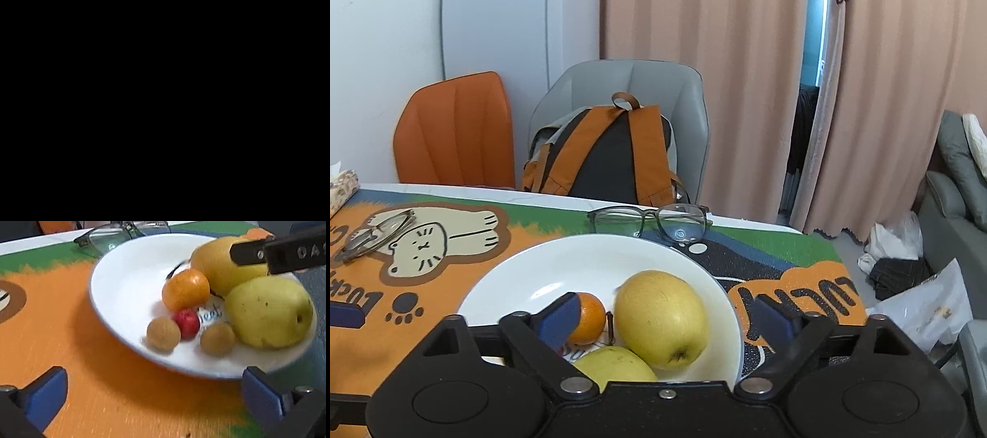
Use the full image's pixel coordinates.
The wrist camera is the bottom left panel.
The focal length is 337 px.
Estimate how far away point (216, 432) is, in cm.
21.4
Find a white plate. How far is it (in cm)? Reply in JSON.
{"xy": [124, 280], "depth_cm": 30.9}
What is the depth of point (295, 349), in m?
0.242
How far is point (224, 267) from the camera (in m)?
0.301
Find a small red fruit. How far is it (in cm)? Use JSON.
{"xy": [188, 323], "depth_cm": 27.2}
